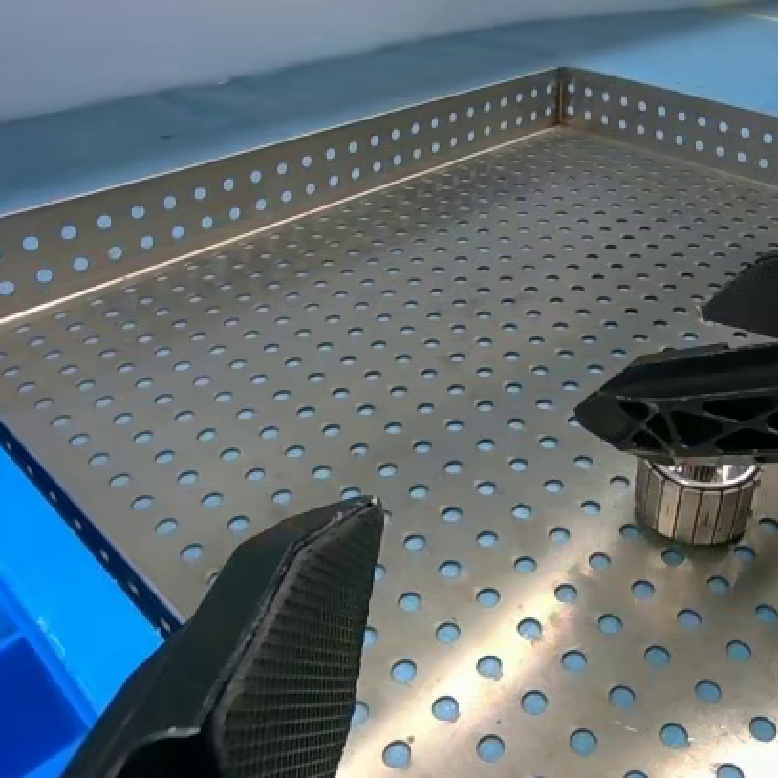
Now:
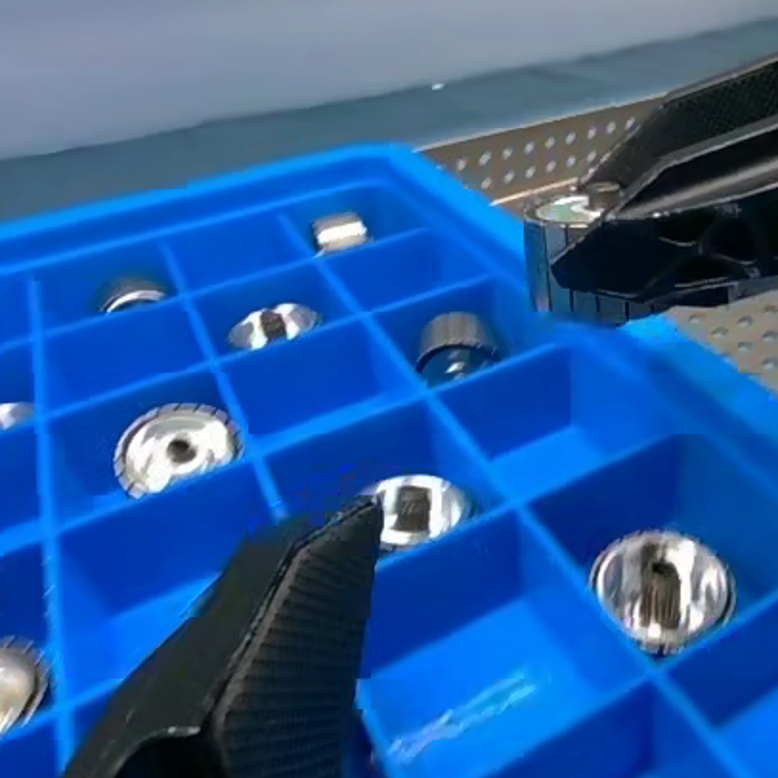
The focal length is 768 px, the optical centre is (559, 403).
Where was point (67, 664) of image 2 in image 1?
out of view
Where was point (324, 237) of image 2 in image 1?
out of view
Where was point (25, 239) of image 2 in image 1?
out of view
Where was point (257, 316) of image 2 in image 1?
out of view
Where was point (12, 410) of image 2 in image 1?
out of view
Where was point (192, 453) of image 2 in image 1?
out of view
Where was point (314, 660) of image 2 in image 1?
on the gripper
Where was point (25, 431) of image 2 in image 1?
out of view
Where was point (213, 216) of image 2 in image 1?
out of view
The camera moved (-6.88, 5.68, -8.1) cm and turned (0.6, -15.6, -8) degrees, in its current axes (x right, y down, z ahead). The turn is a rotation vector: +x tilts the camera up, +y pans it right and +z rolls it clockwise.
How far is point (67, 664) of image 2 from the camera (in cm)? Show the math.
In image 1: out of view, so can't triangulate
Depth by eye ≈ 15.1 cm
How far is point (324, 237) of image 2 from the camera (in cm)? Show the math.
In image 1: out of view, so can't triangulate
Depth by eye ≈ 31.8 cm
